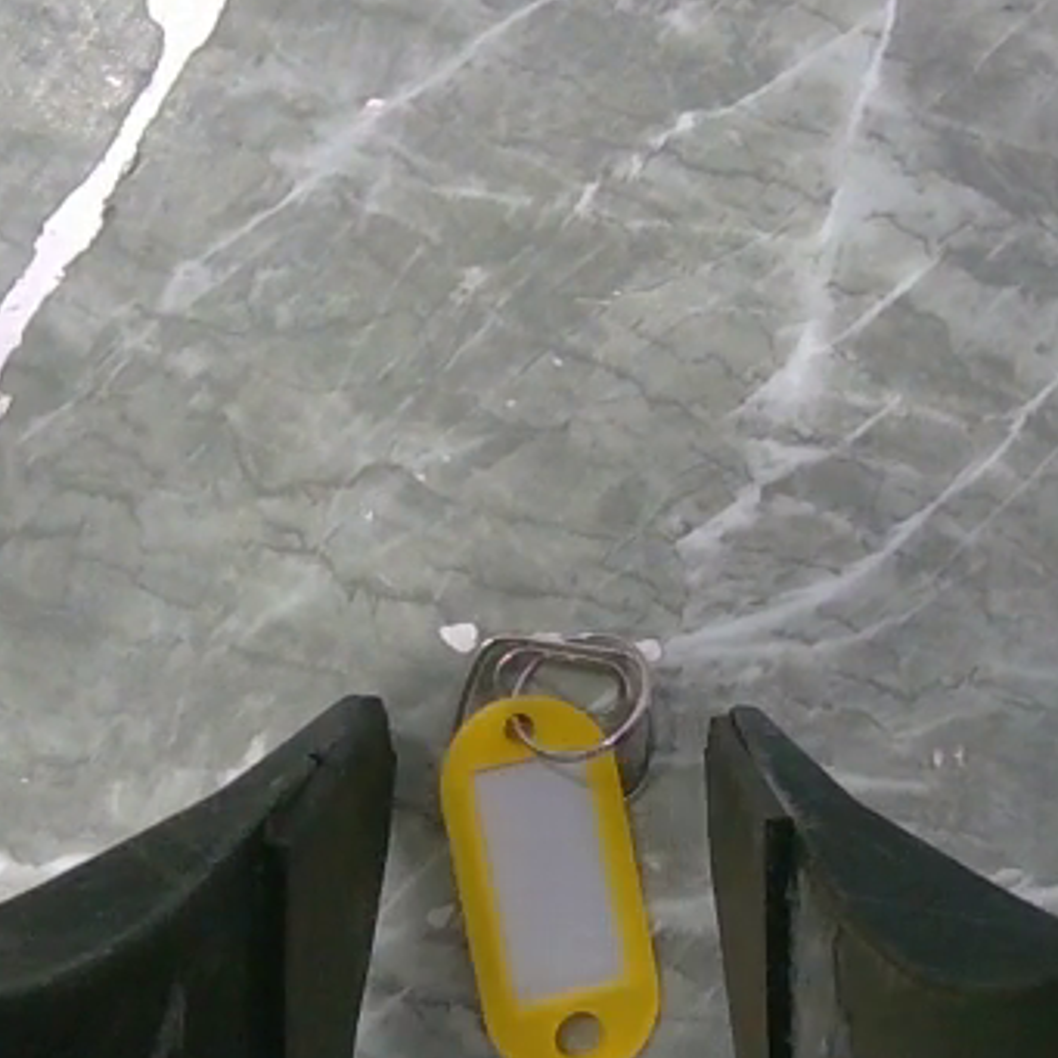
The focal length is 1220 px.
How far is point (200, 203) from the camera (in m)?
0.16
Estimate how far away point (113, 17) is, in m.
0.16
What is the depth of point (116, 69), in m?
0.16
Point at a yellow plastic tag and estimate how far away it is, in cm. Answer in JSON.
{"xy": [544, 854], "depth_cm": 15.0}
